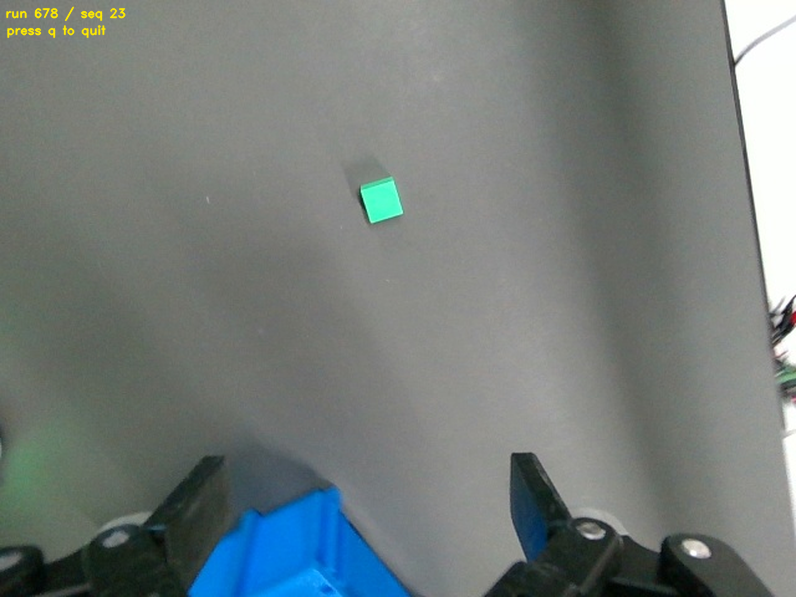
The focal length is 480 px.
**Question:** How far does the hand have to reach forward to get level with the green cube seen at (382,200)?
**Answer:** Roughly 340mm ahead of the tips.

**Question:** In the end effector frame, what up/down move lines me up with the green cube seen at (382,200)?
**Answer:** Looks like 138mm up.

